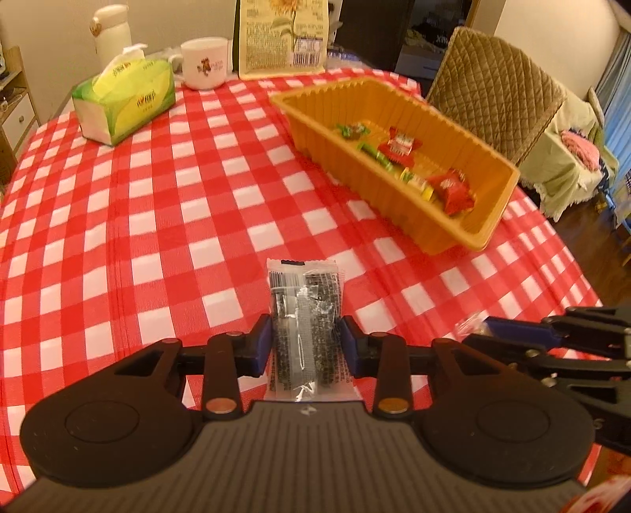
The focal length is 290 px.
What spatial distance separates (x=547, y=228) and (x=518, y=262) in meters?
0.146

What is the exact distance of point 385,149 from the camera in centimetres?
35.8

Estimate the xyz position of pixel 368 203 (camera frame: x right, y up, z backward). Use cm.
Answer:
(6.7, 5.1, -31.4)

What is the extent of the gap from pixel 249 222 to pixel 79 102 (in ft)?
1.064

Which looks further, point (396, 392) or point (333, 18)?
point (333, 18)

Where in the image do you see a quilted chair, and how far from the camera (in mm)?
[492,94], 693 mm

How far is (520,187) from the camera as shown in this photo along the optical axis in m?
1.638

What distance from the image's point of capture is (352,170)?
29.2cm

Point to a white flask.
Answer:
[112, 35]

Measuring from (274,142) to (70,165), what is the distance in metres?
0.296

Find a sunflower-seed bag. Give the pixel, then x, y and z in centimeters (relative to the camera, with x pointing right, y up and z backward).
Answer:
[282,35], at (-4.9, 41.5, -46.0)

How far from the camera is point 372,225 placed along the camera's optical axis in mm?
293

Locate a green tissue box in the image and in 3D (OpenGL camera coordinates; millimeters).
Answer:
(124, 100), at (-244, 198, -298)

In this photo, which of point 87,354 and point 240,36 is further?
point 240,36

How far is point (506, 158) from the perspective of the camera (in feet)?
2.384

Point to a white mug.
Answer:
[205, 63]

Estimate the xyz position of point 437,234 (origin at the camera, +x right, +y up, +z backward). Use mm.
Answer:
(121, 14, -257)

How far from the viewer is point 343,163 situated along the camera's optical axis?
29.5 cm

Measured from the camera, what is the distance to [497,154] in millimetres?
328

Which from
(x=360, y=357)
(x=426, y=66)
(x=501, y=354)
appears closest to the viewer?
(x=360, y=357)

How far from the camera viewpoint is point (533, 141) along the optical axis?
2.121ft

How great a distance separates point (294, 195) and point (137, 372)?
9.98 inches
